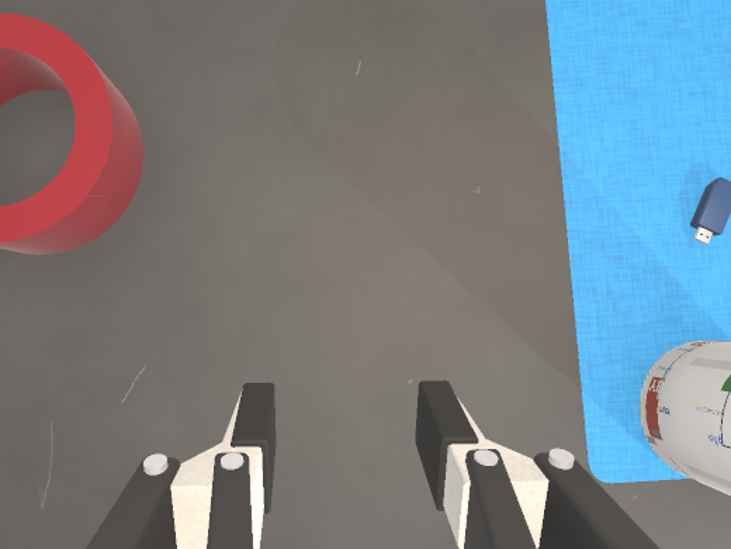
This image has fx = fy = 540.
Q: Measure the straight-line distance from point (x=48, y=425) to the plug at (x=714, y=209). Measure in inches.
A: 14.9 in.
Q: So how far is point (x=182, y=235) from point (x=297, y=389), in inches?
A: 4.1 in.
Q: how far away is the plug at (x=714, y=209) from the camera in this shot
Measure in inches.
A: 12.3 in.
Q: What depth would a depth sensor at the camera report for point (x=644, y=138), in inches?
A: 12.5 in.
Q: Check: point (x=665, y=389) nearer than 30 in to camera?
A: Yes.
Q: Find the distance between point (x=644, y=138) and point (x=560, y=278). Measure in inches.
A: 3.7 in.
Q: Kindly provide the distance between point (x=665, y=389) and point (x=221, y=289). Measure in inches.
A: 9.2 in.
